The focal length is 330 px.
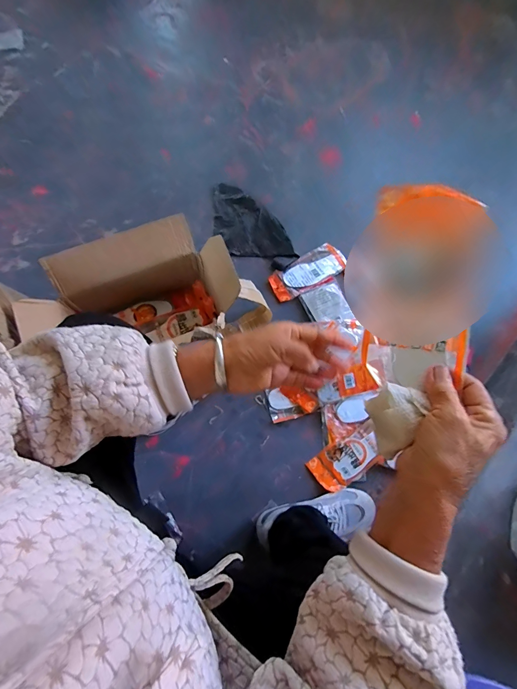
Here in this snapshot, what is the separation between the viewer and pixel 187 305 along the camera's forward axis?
73.6 cm

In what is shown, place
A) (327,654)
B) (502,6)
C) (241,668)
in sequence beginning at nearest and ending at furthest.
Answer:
(327,654) < (241,668) < (502,6)

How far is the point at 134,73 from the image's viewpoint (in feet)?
3.65

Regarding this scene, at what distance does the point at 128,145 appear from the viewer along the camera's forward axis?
1.03 meters

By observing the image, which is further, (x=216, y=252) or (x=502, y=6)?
(x=502, y=6)

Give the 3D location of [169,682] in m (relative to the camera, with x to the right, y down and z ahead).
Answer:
(-0.043, 0.164, 0.160)

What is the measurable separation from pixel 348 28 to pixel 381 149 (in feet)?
1.89

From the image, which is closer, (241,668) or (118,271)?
(241,668)

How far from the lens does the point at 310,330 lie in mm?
352

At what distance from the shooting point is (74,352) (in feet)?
0.90

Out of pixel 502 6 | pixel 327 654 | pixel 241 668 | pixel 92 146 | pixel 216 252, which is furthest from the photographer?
pixel 502 6

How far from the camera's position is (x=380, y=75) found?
1.12 metres

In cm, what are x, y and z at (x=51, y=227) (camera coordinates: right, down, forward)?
(-55.0, -31.1, 87.6)

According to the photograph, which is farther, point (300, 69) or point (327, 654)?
point (300, 69)

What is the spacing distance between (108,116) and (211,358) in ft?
3.77

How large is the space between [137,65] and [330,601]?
151.2cm

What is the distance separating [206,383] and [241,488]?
50.6 cm

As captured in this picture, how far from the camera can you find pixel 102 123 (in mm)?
1053

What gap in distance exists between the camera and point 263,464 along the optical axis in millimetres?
745

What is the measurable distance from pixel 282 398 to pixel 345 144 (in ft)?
2.68

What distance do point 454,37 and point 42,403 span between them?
1699 mm

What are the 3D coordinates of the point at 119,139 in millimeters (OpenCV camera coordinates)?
(-431, -637, 1027)

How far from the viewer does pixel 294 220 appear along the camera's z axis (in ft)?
3.15
